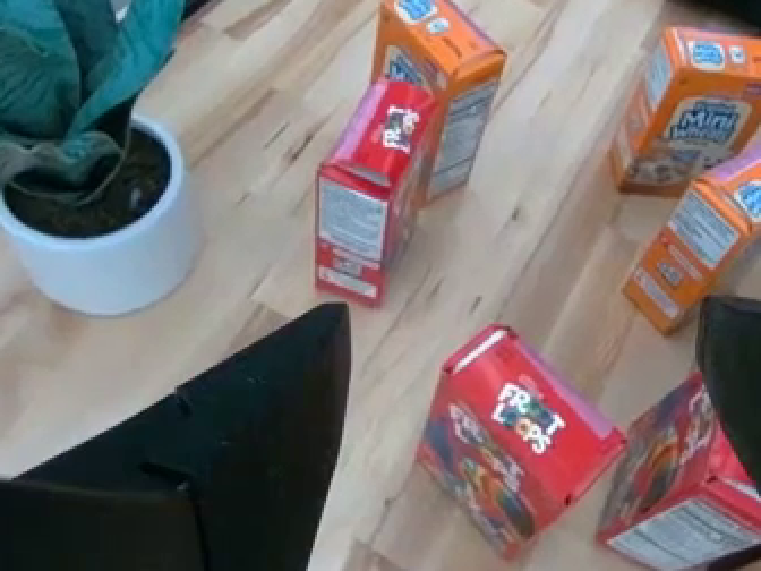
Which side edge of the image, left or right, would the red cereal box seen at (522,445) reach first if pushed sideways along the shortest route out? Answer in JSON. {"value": "right"}
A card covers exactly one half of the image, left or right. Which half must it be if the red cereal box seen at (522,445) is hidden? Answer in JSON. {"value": "right"}
